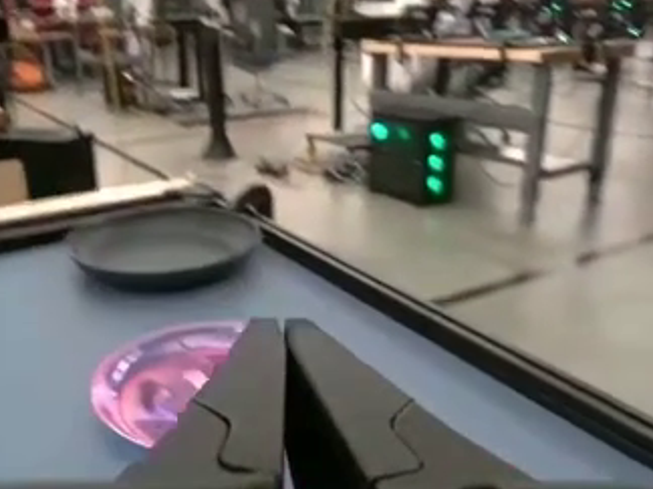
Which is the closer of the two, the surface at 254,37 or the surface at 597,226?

surface at 597,226

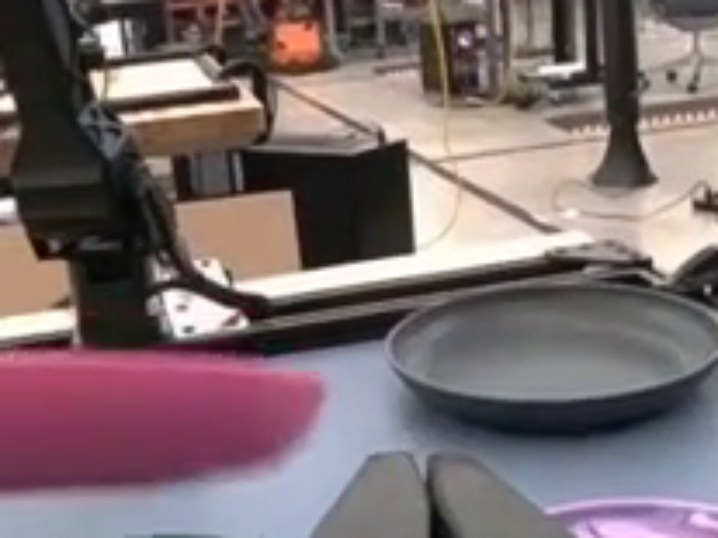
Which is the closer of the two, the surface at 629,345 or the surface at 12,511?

surface at 12,511

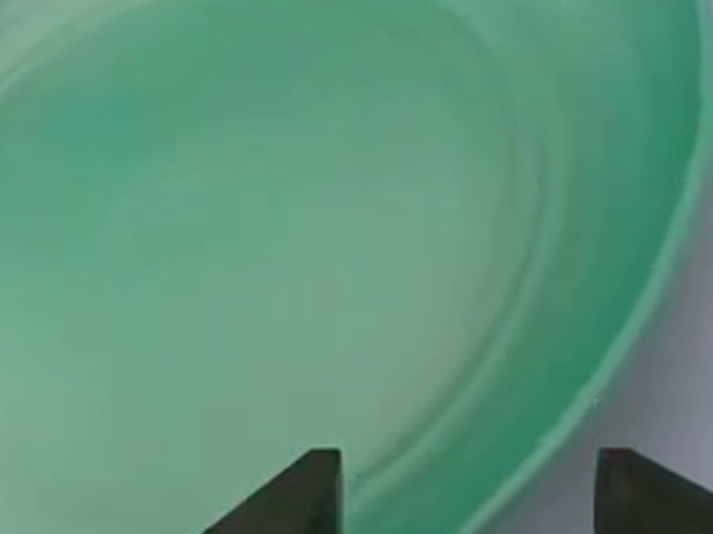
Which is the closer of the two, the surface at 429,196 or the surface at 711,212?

surface at 711,212

